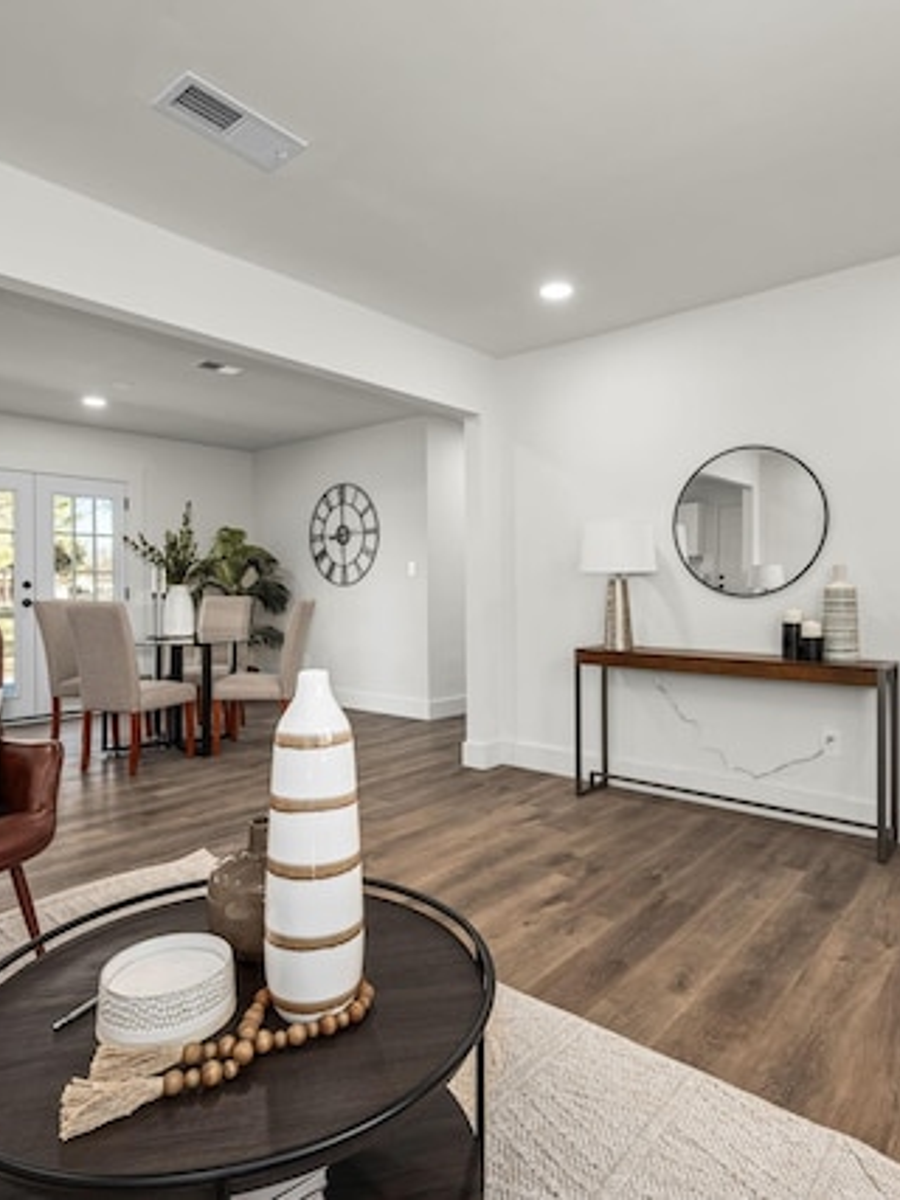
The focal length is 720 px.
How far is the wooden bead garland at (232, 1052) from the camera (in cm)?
91.1
